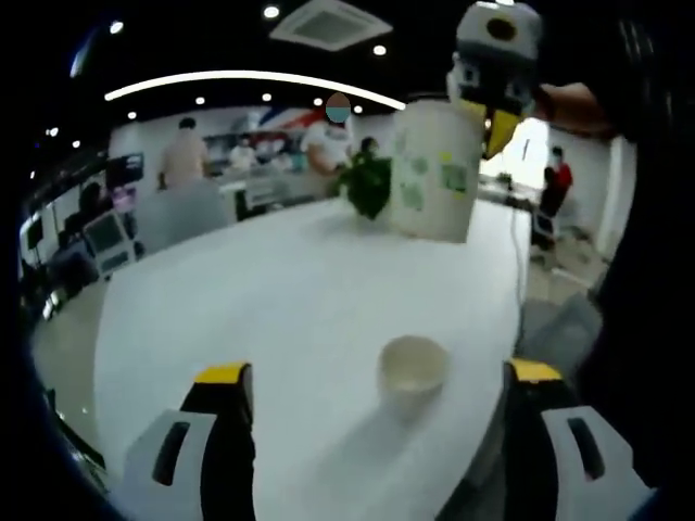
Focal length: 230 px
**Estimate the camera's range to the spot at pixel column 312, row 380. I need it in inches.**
Around 12 in

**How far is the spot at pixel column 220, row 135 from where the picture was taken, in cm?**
Around 343 cm

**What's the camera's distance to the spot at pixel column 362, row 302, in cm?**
Around 48 cm

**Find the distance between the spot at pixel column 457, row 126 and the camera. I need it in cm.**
Around 11 cm

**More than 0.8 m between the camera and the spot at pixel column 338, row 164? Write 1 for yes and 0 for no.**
1

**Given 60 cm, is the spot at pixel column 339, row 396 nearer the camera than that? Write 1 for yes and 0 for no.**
1

